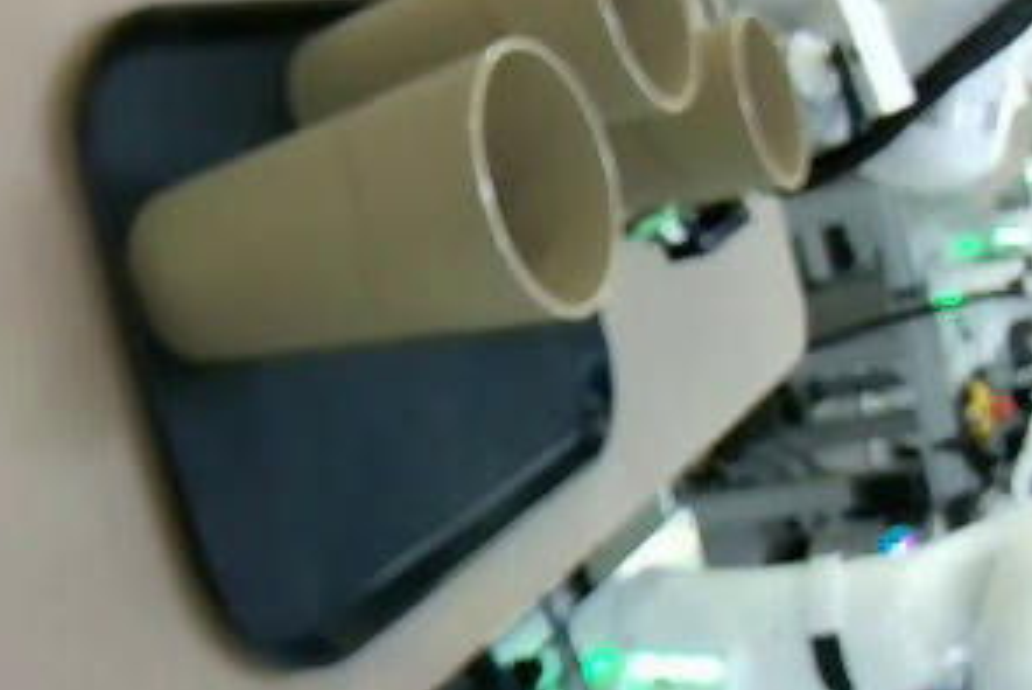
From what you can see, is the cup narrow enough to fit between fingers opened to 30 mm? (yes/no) no
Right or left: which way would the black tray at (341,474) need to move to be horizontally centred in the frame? right
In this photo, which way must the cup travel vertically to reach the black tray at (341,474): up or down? down
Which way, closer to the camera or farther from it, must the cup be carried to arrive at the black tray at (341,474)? farther
